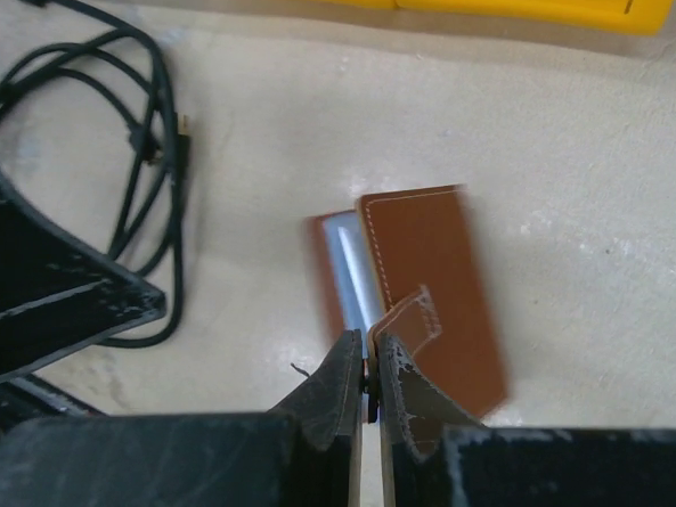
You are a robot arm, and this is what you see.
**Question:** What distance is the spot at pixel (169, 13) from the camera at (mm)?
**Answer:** 324 mm.

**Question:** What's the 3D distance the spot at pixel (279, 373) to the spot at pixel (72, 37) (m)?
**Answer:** 0.268 m.

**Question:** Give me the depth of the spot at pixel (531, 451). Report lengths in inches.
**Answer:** 1.2 in.

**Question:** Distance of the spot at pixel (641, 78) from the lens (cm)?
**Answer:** 22.4 cm.

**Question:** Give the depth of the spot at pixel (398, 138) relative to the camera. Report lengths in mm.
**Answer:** 268 mm.

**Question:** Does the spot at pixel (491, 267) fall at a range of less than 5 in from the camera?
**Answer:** No.

